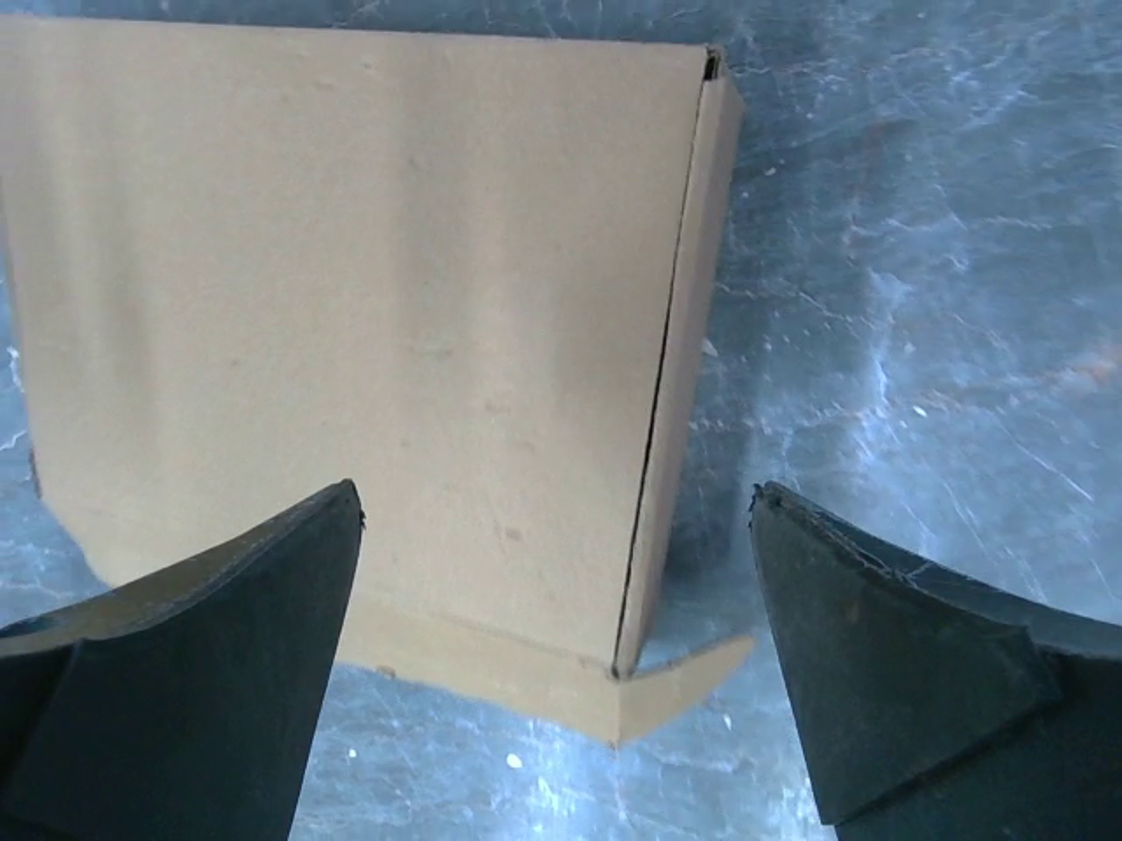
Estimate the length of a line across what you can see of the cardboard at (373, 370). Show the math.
Physical span ≈ 21.8 cm
Opposite edges: (360, 662), (388, 34)
Span in pixels = √((388 − 360)² + (662 − 34)²) = 629 px
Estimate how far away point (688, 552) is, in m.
0.273
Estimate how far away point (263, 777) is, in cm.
10.1
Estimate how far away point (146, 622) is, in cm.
7.6
